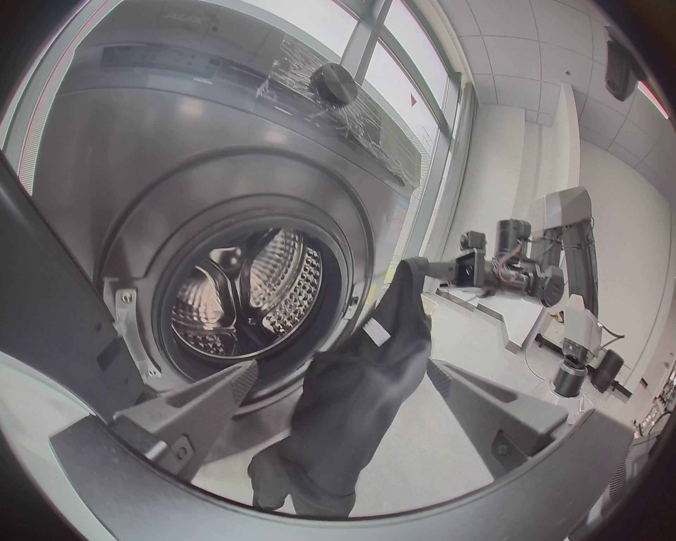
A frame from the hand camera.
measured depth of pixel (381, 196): 12.2 in
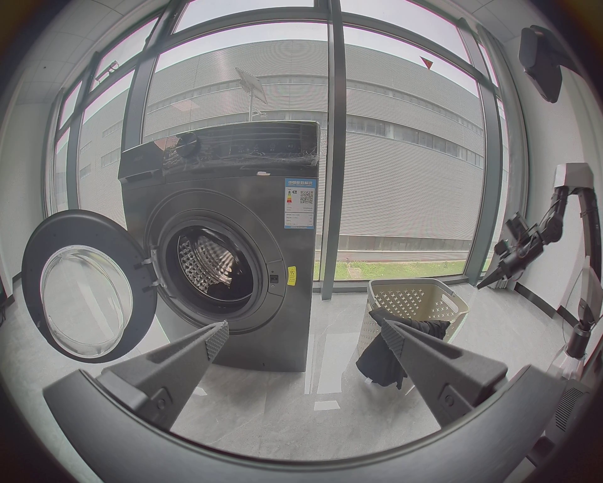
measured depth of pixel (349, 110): 31.5 in
